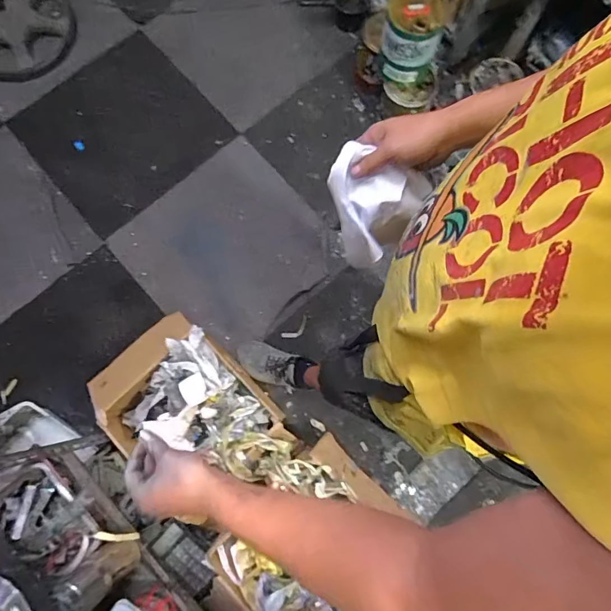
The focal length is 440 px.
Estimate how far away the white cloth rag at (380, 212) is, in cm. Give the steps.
Endpoints: (410, 169), (354, 268)
True size ≈ 15.6 cm
Size in the image = √((410 − 354)² + (268 − 169)²) = 114 px
Depth = focal length × true size ÷ size in the image = 440 × 15.6 ÷ 114 = 60.2 cm
